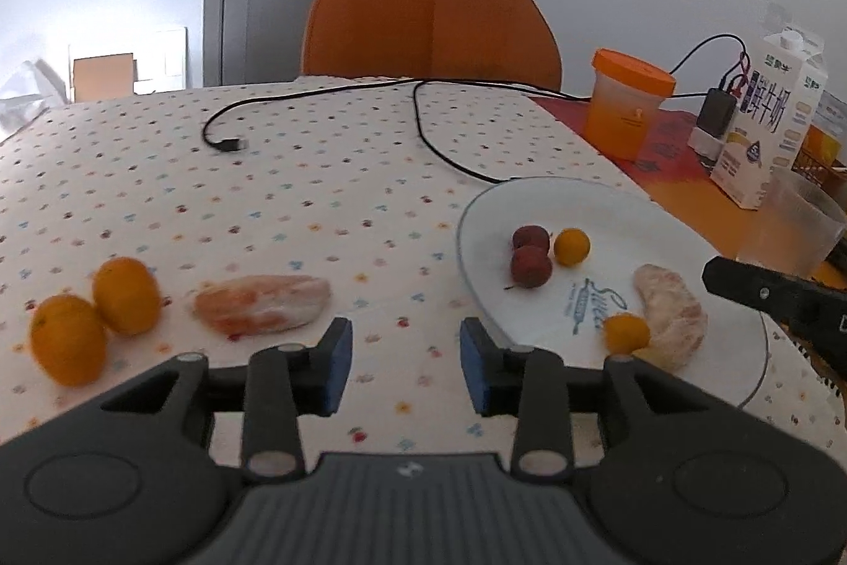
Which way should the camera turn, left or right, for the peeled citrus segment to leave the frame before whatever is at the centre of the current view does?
right

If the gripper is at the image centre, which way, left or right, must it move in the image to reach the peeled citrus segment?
left

